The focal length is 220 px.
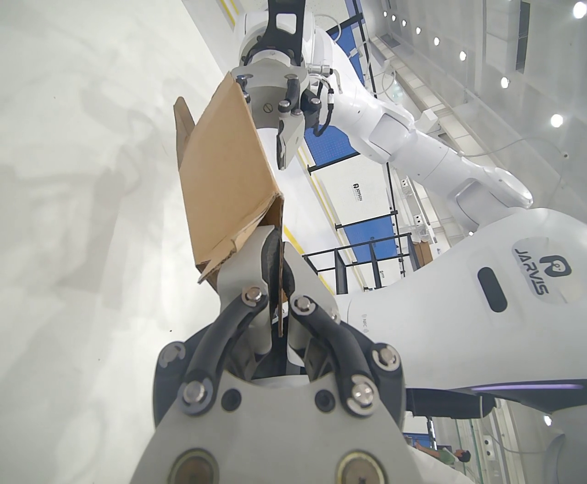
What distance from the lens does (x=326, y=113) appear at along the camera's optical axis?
265mm

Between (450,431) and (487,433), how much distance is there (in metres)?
0.772

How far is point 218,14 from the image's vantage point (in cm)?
186.7

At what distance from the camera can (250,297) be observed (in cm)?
8.5

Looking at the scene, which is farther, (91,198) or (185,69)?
(185,69)

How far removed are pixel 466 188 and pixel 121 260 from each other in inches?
22.36

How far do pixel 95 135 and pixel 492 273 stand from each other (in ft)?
1.804

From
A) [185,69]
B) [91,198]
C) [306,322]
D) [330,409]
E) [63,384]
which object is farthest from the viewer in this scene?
[185,69]

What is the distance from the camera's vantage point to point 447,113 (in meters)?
4.575

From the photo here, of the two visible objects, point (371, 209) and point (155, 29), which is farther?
point (371, 209)

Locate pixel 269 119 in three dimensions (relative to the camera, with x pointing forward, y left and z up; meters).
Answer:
(0.201, 0.010, 0.117)

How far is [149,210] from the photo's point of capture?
0.283 m

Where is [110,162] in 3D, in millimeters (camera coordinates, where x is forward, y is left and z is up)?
(244, 197, 96)

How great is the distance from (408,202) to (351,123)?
191.35 inches

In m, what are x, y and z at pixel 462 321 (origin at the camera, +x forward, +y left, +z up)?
(0.320, -0.277, -0.116)

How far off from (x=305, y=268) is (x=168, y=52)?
18.89 inches

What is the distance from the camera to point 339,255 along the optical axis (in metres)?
2.222

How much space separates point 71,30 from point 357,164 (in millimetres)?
3506

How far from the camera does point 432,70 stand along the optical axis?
4653 millimetres

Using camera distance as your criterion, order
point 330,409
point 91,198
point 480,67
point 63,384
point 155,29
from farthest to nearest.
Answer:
point 480,67, point 155,29, point 91,198, point 63,384, point 330,409

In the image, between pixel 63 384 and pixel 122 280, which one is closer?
pixel 63 384

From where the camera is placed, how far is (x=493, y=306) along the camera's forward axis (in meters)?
0.289

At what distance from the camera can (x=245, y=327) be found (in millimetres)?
79
